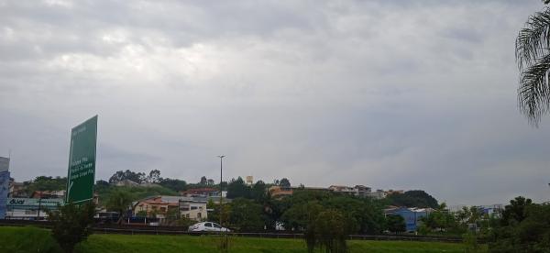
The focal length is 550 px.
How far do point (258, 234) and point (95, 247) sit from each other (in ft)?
45.4

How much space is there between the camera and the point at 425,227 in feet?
232

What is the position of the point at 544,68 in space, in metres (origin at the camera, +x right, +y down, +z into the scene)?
(4.42, -0.96, 8.98)

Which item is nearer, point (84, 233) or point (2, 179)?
point (84, 233)

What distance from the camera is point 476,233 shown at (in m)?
33.4

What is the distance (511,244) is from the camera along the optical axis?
17.8 meters

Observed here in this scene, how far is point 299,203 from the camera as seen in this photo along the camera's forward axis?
71688 millimetres

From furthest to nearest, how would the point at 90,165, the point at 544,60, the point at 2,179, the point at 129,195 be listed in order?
the point at 129,195 → the point at 2,179 → the point at 90,165 → the point at 544,60

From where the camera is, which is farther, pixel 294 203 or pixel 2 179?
pixel 294 203

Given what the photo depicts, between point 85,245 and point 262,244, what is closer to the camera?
point 85,245

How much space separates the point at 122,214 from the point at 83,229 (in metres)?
39.4

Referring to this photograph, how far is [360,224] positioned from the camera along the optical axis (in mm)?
66438

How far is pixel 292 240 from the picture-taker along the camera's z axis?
41.0 meters

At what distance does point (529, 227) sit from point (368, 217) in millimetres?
51241

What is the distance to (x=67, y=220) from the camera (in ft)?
90.9

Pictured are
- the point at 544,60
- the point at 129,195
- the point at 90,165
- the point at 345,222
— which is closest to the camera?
the point at 544,60

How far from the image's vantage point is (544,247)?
1530 cm

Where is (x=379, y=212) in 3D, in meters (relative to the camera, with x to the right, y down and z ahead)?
(13.52, 11.14, 71.06)

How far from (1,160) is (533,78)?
62147mm

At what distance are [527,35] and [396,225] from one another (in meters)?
72.5

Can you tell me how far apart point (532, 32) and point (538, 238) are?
9739mm

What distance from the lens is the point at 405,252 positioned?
42.5 metres

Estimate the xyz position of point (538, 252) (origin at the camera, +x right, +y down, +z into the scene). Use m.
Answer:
(7.76, 3.71, 16.09)
